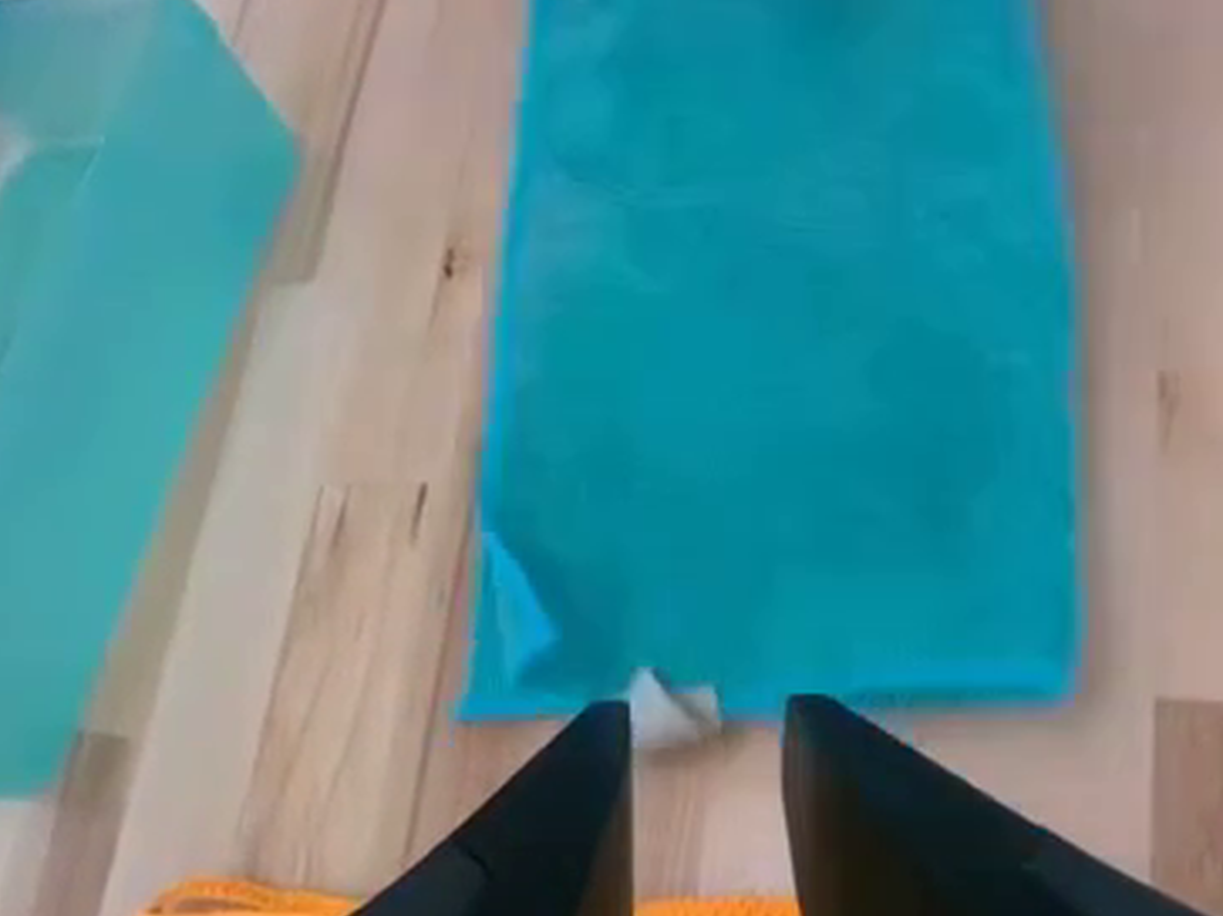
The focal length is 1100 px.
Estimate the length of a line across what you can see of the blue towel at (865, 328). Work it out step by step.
True size ≈ 14.9 cm
Edge pixels: (500, 328), (1073, 328)
Size in the image = 1073 - 500 = 573 px
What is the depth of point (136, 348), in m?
0.334
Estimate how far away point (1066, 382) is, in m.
0.239
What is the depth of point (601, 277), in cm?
30.1
